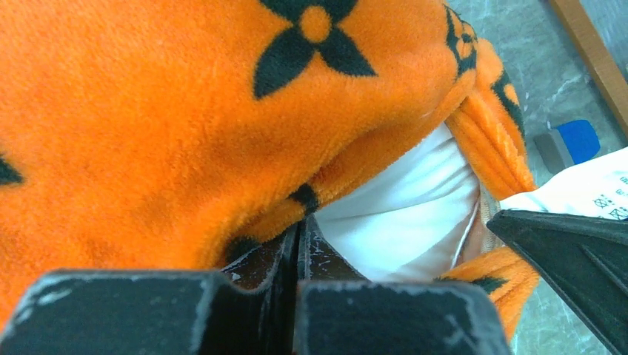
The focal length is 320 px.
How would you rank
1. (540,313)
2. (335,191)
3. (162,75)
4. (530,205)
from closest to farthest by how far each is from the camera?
1. (162,75)
2. (335,191)
3. (530,205)
4. (540,313)

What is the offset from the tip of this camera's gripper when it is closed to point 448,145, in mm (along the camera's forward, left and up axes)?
(19, -77, 36)

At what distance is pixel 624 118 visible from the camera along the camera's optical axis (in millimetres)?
329

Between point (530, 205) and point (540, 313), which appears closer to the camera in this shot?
point (530, 205)

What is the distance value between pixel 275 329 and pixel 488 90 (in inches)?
6.46

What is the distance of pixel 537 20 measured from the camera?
351mm

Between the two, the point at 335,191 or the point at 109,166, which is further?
the point at 335,191

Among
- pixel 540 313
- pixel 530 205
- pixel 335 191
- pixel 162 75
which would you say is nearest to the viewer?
pixel 162 75

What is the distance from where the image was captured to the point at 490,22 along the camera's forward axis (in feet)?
1.128

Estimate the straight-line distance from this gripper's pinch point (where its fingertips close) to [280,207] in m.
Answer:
0.046

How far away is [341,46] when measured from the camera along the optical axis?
0.327ft

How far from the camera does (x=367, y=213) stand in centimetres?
16.1

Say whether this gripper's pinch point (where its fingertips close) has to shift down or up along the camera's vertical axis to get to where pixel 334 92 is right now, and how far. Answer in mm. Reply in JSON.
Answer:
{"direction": "up", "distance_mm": 44}

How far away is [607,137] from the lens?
1.140ft

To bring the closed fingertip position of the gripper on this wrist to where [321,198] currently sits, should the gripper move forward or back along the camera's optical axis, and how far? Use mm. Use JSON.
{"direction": "back", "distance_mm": 37}

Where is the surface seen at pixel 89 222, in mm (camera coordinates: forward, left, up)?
(90, 63, -12)

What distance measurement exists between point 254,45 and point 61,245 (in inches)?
3.09

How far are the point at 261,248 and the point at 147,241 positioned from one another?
0.033 metres

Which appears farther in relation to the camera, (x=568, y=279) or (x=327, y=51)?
(x=568, y=279)

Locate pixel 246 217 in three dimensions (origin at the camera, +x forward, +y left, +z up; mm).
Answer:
(95, 20, -11)

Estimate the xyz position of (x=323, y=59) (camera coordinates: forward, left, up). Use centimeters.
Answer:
(9.6, -0.3, 3.6)

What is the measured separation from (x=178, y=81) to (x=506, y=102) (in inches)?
6.56

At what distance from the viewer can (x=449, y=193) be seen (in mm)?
169

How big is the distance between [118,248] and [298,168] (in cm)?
5.8

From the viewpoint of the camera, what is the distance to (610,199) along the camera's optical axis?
0.127 m

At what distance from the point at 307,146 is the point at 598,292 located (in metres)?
0.149

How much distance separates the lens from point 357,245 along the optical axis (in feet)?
0.518
